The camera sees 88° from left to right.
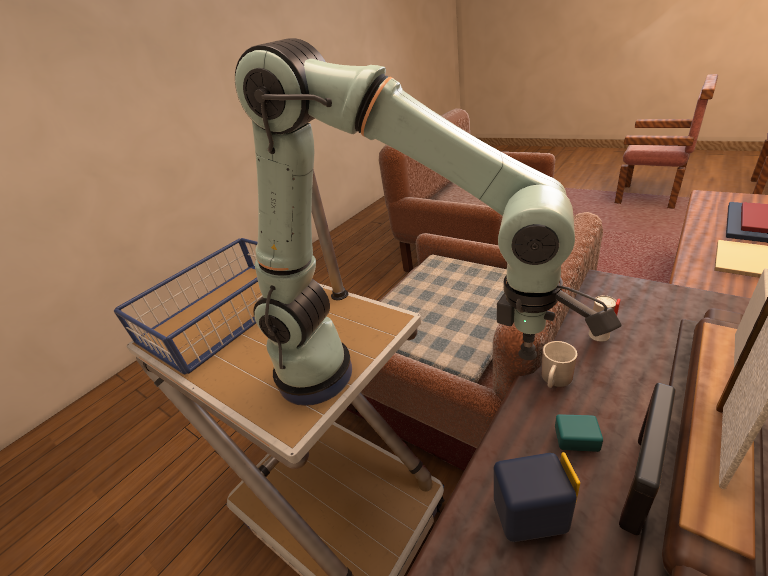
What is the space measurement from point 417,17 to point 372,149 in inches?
60.20

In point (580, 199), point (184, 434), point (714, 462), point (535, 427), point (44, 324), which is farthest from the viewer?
point (580, 199)

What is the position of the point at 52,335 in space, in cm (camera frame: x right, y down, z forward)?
(-187.5, 26.9, 225.0)

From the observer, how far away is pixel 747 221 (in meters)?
1.976

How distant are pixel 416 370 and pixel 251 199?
2.283 m

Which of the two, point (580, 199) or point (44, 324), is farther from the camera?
point (580, 199)

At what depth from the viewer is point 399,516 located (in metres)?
1.427

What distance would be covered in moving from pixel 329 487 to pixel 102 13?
2.639m

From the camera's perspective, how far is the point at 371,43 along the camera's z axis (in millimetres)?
3776

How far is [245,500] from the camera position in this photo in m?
1.567

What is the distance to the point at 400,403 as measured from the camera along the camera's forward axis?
1.492 m

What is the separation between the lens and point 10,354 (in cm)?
211.8

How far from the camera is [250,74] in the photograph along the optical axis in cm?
48.3

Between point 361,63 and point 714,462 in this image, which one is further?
point 361,63

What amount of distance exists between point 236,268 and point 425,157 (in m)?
2.891

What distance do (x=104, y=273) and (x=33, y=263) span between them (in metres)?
0.336

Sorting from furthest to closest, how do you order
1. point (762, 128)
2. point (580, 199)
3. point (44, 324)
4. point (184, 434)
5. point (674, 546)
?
point (762, 128) → point (580, 199) → point (44, 324) → point (184, 434) → point (674, 546)

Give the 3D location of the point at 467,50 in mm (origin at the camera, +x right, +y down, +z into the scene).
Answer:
(1044, -2970, 4975)

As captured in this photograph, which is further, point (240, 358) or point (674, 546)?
point (240, 358)

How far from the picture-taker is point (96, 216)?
2.294 m

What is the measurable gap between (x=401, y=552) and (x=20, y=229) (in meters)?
2.366

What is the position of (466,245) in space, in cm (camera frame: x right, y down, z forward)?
(42.6, -21.9, 205.2)

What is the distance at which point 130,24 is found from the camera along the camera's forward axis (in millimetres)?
2223
